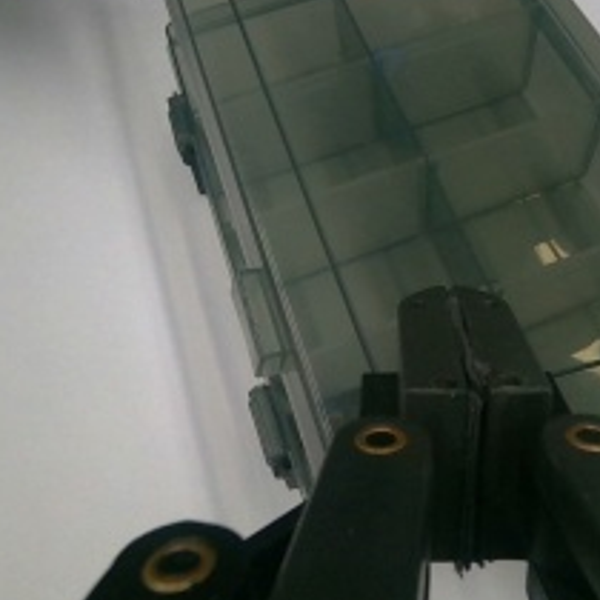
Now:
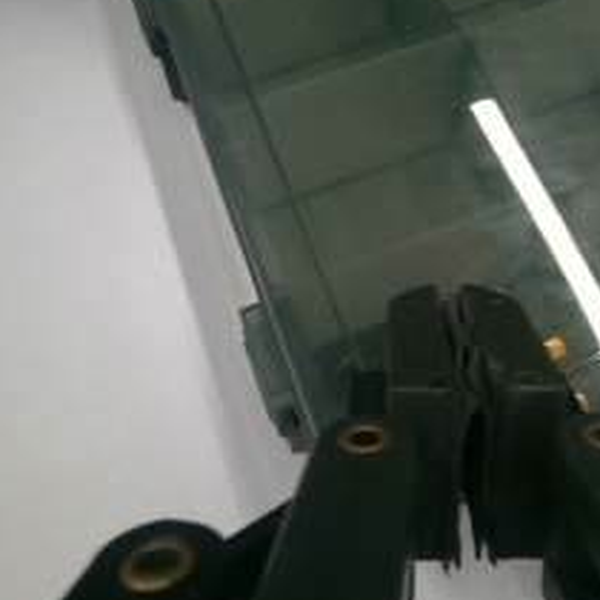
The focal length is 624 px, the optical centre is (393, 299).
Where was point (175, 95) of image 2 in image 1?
[200, 189]
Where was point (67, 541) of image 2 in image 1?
[108, 555]
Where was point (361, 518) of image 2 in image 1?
on the gripper
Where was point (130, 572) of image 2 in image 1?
on the gripper
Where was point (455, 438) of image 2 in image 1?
on the gripper
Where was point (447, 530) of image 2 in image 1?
on the gripper
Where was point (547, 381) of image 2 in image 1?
on the gripper
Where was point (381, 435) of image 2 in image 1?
on the gripper
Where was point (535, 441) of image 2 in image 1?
on the gripper
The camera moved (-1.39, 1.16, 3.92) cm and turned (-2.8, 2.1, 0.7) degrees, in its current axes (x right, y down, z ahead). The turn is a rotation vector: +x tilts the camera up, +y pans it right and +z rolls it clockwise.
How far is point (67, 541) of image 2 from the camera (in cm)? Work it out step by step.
Same point in image 1: (108, 555)
Lens distortion: small
With the camera's turn undone = (108, 555) rotated by (2.8, -2.1, -0.7) degrees = (89, 528)
Parallax in x = 89 - 67 = 22 px
Pixels from centre = 89 - 393 = -304 px
Depth = (focal length * move right - pixels from centre * move ahead) / parallax = (624 * (-1.39) - (-304) * 3.92) / 22 = (-867.36 - (-1191.68)) / 22 = 324.32 / 22 = 14.7 cm
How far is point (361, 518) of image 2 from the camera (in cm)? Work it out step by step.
Same point in image 1: it moves with the camera, so can't triangulate
Depth by eye ≈ 5.9 cm
